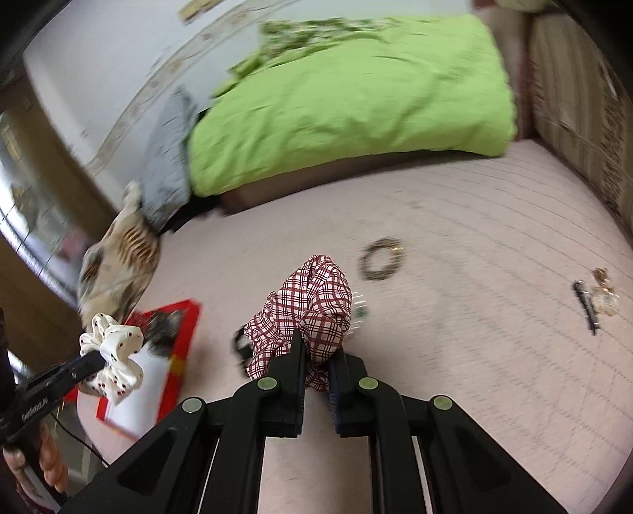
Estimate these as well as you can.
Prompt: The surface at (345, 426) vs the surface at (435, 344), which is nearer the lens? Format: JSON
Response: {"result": "surface at (345, 426)"}

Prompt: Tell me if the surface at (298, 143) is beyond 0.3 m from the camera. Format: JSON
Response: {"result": true}

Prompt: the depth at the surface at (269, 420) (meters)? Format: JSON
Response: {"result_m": 0.063}

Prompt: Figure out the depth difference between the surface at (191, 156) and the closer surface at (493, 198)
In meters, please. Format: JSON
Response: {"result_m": 0.200}

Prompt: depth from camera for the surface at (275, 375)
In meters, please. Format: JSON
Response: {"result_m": 0.082}

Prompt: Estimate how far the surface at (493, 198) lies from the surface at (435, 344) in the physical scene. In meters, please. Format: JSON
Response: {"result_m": 0.239}

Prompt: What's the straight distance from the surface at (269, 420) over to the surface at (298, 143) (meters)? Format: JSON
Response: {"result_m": 0.435}

